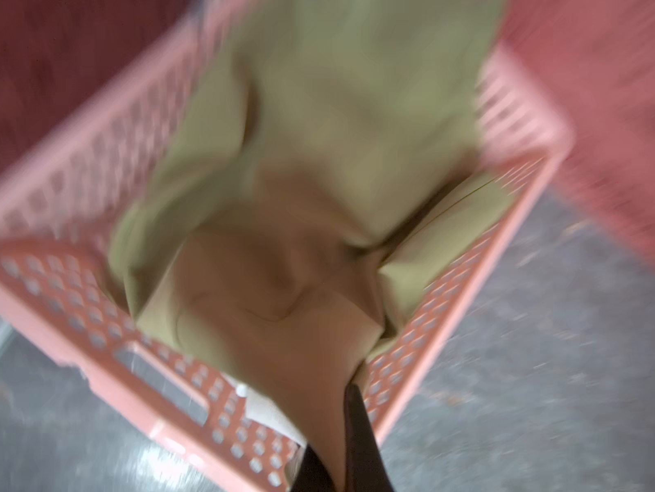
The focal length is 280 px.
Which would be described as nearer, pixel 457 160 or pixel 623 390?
pixel 457 160

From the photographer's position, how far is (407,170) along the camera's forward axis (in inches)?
9.02

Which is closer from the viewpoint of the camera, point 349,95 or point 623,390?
point 349,95

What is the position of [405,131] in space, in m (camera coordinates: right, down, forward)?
(0.065, -0.088, 0.224)

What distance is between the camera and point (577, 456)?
29.6cm

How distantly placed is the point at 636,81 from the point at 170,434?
1.331ft

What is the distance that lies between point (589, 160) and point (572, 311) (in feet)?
0.530

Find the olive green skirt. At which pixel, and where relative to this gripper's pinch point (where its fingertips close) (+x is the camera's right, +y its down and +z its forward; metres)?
(333,127), offset (0.002, -0.136, 0.120)

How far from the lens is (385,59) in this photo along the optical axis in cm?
20.7

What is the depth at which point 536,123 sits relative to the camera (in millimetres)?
224

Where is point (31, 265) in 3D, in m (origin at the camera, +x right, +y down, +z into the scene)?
(-0.174, 0.010, 0.172)

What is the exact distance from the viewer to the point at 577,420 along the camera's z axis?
0.985 ft

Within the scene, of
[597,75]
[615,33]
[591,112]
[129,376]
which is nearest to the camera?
[129,376]

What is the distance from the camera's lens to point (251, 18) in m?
0.195

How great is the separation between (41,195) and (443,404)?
0.352 meters

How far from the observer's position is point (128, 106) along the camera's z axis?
175 millimetres

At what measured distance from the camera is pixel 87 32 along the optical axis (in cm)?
21.8

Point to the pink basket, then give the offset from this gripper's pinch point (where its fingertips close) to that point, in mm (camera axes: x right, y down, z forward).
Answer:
(77, 298), offset (-159, -20, 86)

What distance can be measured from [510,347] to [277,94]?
0.328 metres
